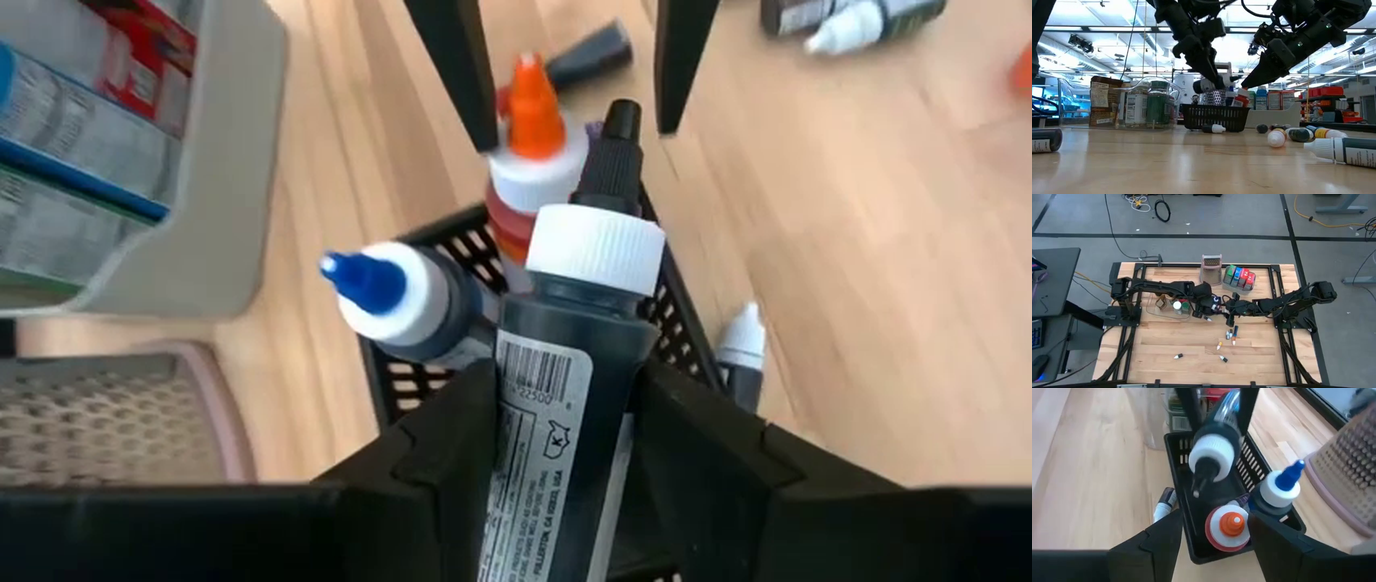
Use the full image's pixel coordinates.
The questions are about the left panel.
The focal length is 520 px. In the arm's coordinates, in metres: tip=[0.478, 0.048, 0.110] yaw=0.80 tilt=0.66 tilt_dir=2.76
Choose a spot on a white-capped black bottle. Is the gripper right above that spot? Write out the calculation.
White-capped black bottle: pixel (568, 356)
Spot straight below the gripper: (568, 387)
Offset right in the picture ≈ 0.003 m
Offset up in the picture ≈ 0.004 m
Picture right, in the arm's axes = (cos(yaw), sin(yaw)) = (cos(0.80), sin(0.80)) = (0.697, 0.717)
Picture up, in the arm's axes = (-sin(yaw), cos(yaw)) = (-0.717, 0.697)
Move = offset right · picture right + offset up · picture up = 0.003 · (0.697, 0.717) + 0.004 · (-0.717, 0.697) = (-0.001, 0.005) m
Goal = tip + move = (0.478, 0.048) + (-0.001, 0.005) = (0.477, 0.053) m
Length of the move = √((-0.001)² + 0.005²) = 0.005 m
Lined up (within 0.02 m)? 0.005 < 0.02, so yes
